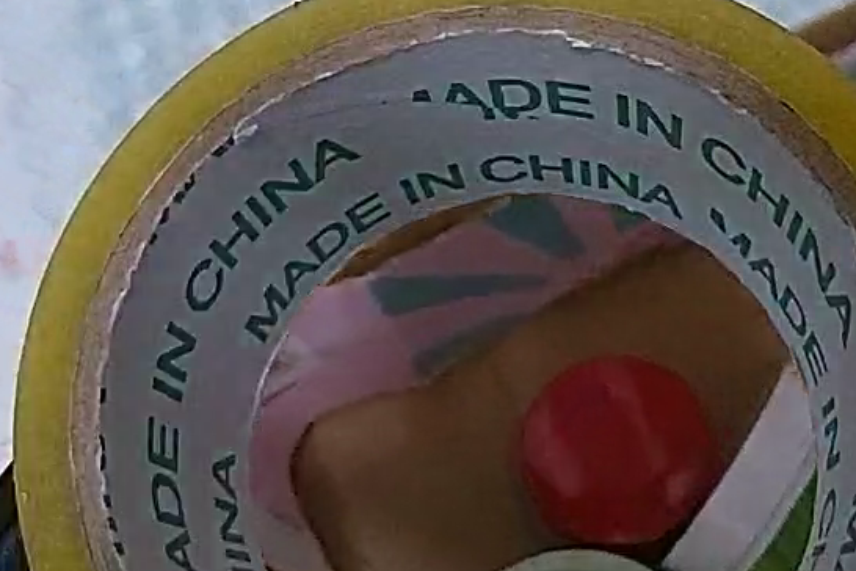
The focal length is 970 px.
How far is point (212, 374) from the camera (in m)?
0.099
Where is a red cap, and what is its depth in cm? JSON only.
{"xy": [623, 455], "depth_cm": 23.7}
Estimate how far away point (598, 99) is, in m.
0.098
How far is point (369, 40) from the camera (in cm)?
9.4
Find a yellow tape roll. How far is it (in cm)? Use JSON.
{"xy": [405, 94], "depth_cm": 9.8}
